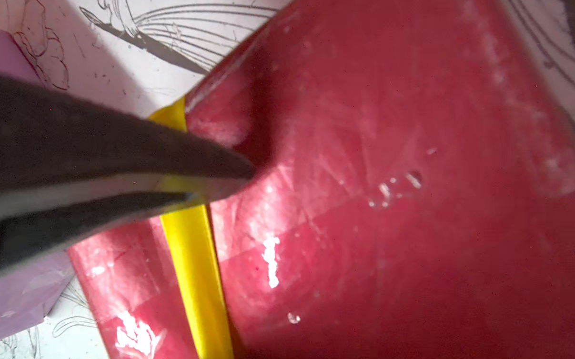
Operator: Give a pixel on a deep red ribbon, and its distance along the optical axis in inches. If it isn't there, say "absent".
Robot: absent
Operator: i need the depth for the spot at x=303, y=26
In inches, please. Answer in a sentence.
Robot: From where the picture was taken, the spot at x=303, y=26 is about 3.0 inches away.
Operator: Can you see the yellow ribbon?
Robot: yes
